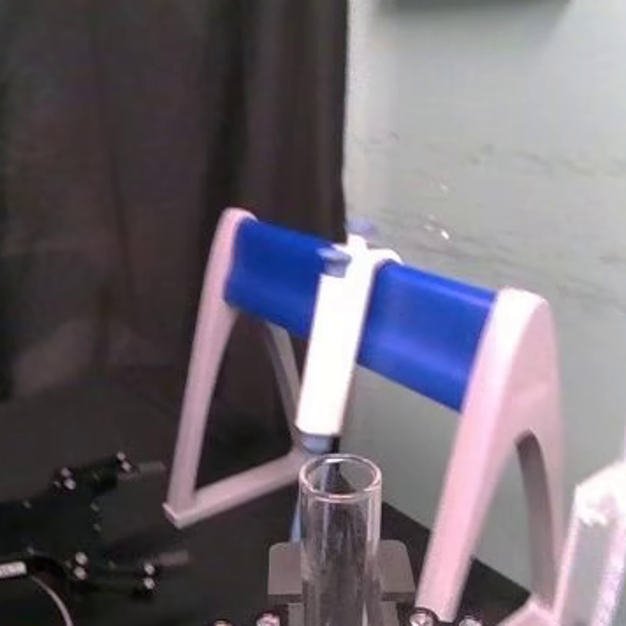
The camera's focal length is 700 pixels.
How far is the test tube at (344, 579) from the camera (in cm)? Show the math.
Actual span ≈ 1.5 cm
Endpoints: (303, 579), (377, 579)
Span in pixels = 377 - 303 = 74 px
Depth = focal length * actual span / span in pixels = 700 * 1.5 / 74 = 14.2 cm
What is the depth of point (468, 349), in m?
0.38
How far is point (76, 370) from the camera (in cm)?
89.8
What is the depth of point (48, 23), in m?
0.73
